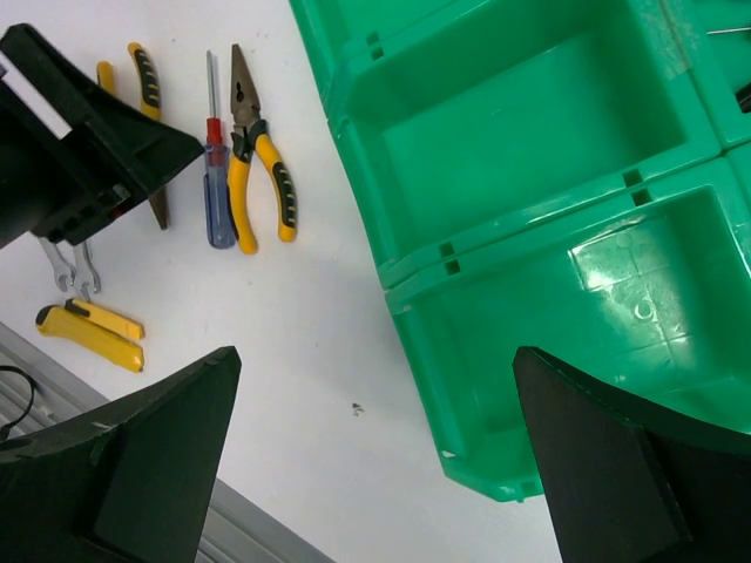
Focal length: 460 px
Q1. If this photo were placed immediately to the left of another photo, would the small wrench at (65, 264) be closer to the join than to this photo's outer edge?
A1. no

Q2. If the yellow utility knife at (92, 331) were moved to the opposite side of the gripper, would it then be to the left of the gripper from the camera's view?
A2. no

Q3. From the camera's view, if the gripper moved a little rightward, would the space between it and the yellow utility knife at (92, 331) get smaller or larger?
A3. larger

